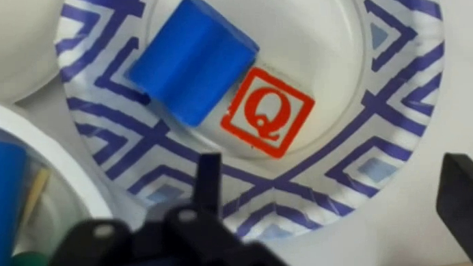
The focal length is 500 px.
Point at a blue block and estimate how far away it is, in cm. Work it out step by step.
Position in the image: (195, 60)
Edge pixels: (159, 102), (226, 20)
Apparent size = √((226 − 159)² + (102 − 20)²) = 106 px
Actual size ≈ 3.9 cm
Depth = focal length × actual size ÷ apparent size = 500 × 3.9 ÷ 106 = 18.4 cm
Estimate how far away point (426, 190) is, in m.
0.232
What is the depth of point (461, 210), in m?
0.146
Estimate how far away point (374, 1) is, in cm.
20.2
